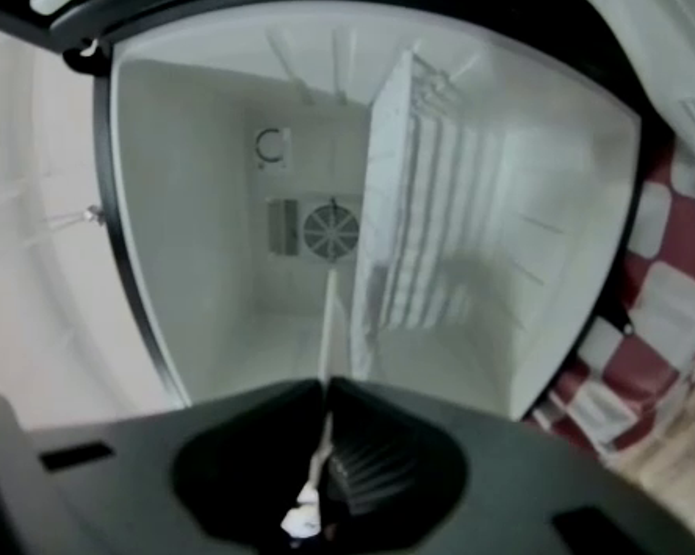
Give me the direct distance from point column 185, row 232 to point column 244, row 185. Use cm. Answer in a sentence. The 3D distance between point column 185, row 232 and point column 244, row 185 comes to 14.3 cm.
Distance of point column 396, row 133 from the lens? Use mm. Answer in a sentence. Seen from the camera, point column 396, row 133 lies at a depth of 150 mm.
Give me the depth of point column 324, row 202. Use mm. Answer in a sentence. From the lens, point column 324, row 202 is about 324 mm away.
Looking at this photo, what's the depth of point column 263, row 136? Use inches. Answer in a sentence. The camera is separated from point column 263, row 136 by 11.0 in.
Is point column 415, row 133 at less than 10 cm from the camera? nope
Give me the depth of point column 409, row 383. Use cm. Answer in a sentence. The distance between the lens and point column 409, row 383 is 31.8 cm.
